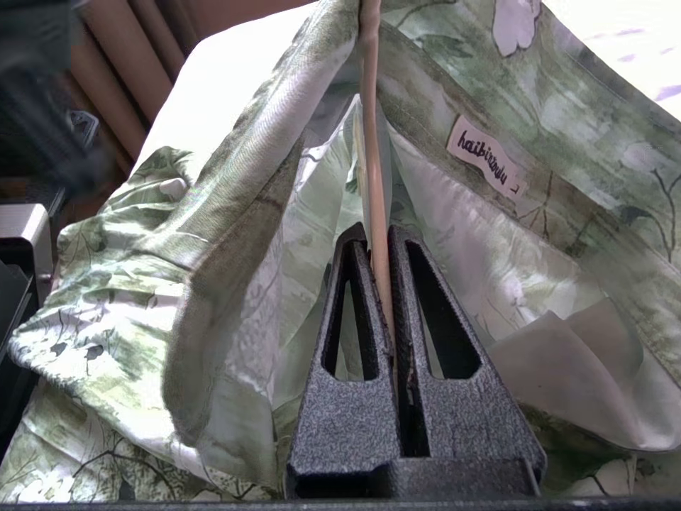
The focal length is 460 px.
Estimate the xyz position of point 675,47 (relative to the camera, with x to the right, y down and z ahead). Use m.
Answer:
(0.311, -0.192, 0.421)

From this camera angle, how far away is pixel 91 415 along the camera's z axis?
30.5cm

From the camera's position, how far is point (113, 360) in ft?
1.097

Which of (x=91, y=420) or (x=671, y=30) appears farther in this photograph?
(x=671, y=30)

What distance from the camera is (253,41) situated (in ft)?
2.040

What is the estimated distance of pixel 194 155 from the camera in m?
0.478

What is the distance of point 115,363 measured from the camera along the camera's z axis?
33.1cm

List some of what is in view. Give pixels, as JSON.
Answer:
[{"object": "label", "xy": [487, 165]}]

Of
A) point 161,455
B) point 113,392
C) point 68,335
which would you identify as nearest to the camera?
point 161,455

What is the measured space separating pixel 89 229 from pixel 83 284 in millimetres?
66

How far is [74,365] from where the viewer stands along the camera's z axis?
32.9cm

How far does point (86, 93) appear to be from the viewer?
1311 mm

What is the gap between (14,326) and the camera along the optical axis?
1.422 ft

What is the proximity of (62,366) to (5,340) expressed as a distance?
139 millimetres

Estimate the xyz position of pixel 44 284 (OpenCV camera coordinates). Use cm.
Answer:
(-31.6, 3.1, 49.1)

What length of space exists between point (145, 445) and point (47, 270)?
0.330 metres

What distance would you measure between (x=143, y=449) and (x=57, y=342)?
0.161m
